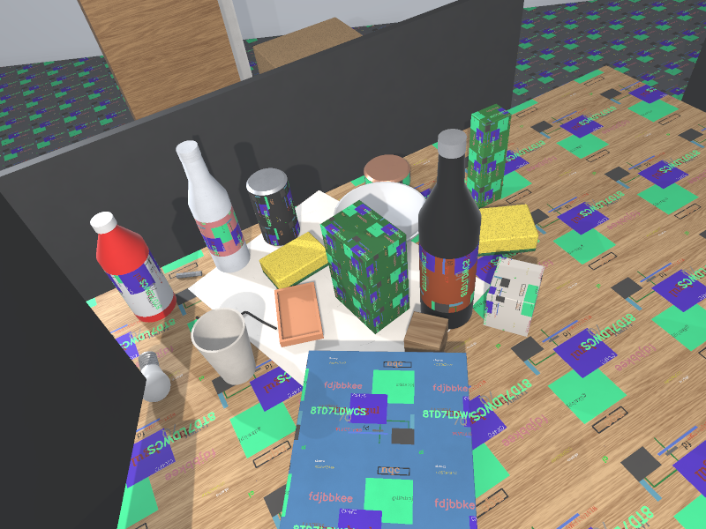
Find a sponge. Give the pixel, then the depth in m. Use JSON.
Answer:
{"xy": [506, 230], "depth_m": 0.829}

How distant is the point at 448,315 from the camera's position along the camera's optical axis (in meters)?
0.735

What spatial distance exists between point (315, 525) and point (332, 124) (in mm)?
930

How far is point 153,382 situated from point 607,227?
726mm

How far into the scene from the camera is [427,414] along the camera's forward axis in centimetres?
62.6

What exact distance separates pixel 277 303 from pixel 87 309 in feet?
1.127

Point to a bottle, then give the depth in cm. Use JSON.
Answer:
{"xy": [132, 269], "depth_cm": 74.8}

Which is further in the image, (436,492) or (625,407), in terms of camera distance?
(625,407)

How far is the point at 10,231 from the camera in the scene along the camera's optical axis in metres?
0.399

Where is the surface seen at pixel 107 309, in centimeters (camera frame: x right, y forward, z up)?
(-39.8, 86.0, -7.2)

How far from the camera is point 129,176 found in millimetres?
1087

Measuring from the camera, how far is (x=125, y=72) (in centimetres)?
231.6

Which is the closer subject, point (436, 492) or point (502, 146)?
point (436, 492)

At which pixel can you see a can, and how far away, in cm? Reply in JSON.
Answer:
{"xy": [274, 206], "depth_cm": 84.1}

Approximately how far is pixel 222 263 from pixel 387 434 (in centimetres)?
40.7

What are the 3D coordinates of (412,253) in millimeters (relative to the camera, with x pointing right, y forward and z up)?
(97, 867, 18)

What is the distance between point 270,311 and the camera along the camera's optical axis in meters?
0.818

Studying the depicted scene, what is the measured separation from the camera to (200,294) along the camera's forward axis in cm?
85.7

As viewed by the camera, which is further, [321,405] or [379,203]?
[379,203]

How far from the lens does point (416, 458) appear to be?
594 millimetres

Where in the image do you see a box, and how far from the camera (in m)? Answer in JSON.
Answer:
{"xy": [367, 264], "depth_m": 0.659}
